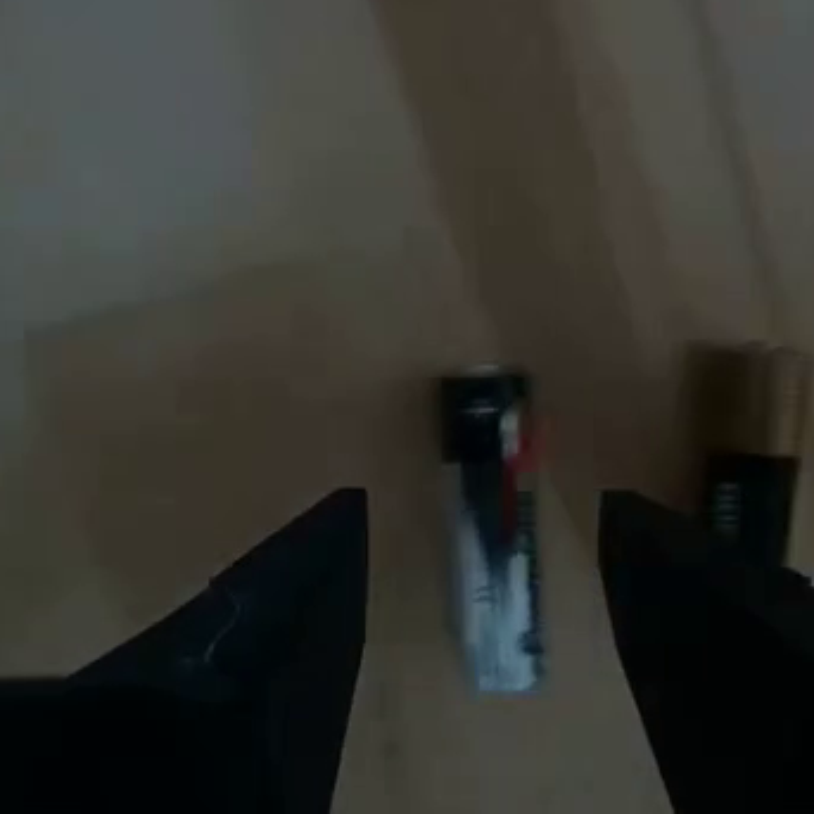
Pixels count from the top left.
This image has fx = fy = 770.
Against the silver-and-dark battery at (492, 530), is the gold-and-black battery at (743, 473) positioned right or left in this shot? Format: JSON Answer: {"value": "right"}
fingertips short of the gold-and-black battery at (743, 473) after moving the gripper 0.99 inches forward? Format: JSON Answer: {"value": false}
